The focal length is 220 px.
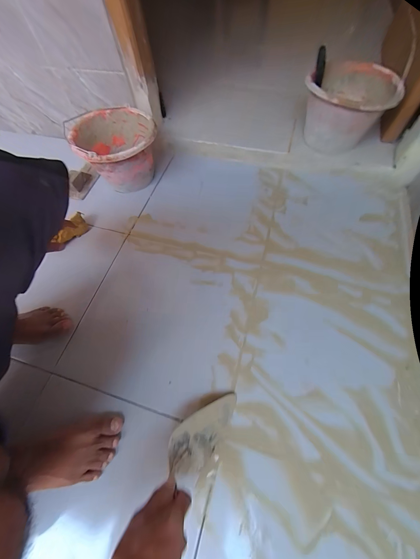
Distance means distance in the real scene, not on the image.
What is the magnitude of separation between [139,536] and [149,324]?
347 millimetres

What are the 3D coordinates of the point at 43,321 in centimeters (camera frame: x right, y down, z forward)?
(-39.3, 10.0, 52.4)

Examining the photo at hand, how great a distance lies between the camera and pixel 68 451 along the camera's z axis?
0.400m

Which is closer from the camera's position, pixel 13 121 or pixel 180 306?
pixel 180 306

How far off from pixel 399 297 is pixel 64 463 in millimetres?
782

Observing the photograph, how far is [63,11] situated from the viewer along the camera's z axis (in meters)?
0.569

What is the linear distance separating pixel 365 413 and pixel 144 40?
1069mm

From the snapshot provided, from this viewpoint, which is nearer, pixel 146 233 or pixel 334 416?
pixel 334 416

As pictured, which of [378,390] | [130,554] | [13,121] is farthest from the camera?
[13,121]

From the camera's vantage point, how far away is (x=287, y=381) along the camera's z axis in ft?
1.514

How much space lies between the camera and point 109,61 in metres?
0.635

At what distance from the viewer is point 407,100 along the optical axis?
1.859ft

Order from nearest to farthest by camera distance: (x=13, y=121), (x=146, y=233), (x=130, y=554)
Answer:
(x=130, y=554) < (x=146, y=233) < (x=13, y=121)

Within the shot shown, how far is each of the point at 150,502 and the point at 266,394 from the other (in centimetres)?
25.8

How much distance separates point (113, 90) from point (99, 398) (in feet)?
2.881

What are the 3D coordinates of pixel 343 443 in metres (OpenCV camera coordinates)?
(0.251, 0.310, 0.417)

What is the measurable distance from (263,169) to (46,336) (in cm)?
80.1

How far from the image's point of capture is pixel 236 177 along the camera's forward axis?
0.711 meters

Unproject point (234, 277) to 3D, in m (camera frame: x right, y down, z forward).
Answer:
(0.063, -0.006, 0.570)

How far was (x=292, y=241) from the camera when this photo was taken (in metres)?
0.612

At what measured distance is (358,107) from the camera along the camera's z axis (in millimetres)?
537

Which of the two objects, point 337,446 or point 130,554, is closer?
point 130,554

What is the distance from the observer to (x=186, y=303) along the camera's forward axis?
21.56 inches
